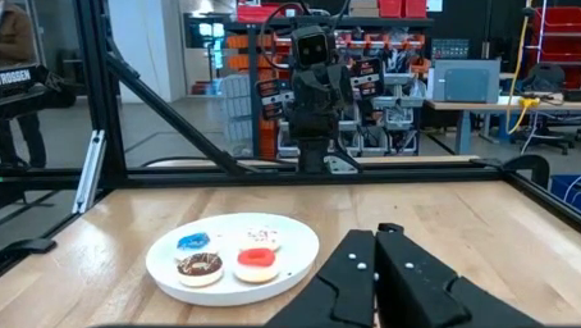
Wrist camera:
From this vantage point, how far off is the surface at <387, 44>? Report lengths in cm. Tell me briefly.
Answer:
Somewhere near 231 centimeters.
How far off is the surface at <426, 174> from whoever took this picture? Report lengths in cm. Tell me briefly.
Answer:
Roughly 76 centimeters.
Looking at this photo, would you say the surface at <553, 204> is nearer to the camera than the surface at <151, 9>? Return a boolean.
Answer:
true
